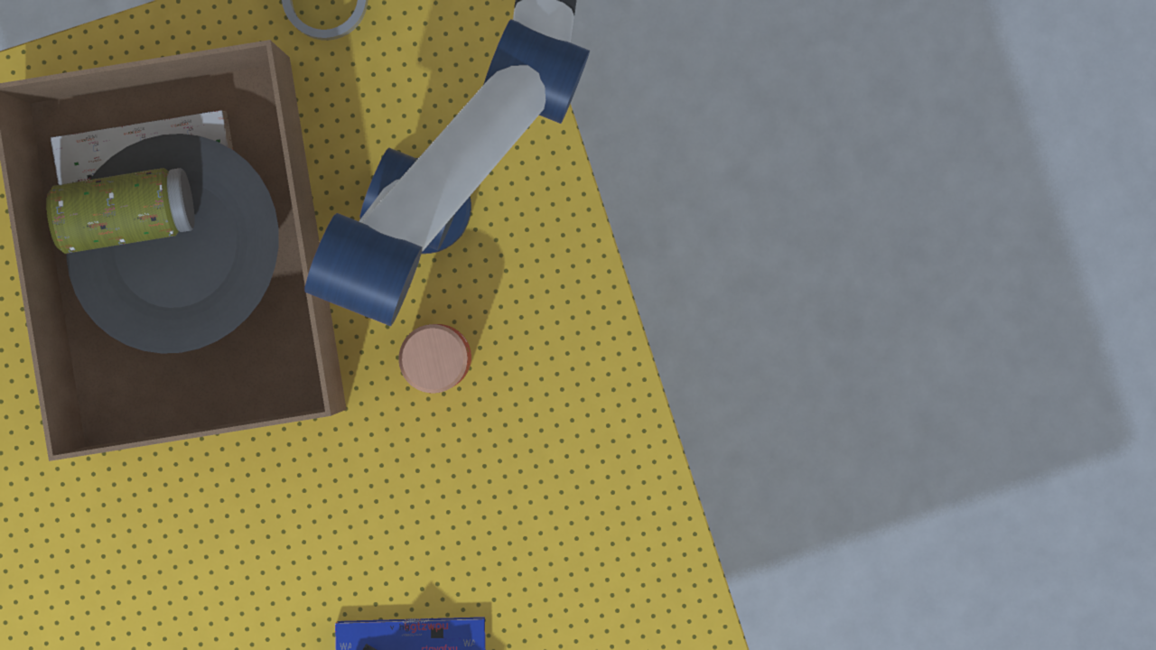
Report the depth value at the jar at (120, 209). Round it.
~2.5m.
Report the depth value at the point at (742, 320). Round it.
~3.6m.
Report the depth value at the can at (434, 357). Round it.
~2.6m.
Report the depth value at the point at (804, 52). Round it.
~3.6m.
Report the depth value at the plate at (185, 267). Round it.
~2.6m.
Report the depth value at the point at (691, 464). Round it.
~3.6m.
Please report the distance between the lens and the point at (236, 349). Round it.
~2.7m.
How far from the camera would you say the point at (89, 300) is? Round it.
~2.6m.
